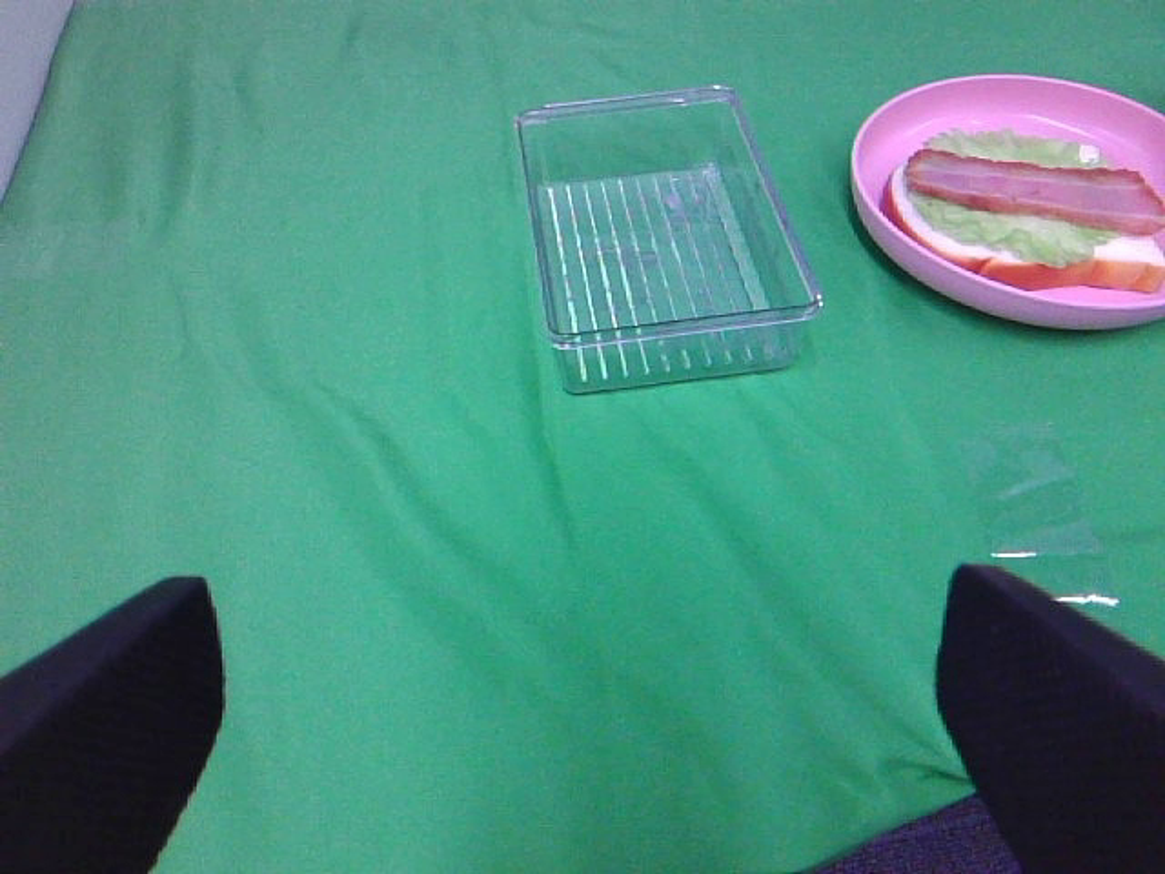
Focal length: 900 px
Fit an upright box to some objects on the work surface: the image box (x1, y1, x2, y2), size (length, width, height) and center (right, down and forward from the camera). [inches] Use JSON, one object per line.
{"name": "wire dish rack", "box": [517, 87, 821, 393], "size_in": [7.6, 5.1, 1.8], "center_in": [1.6, -4.5, 19.5]}

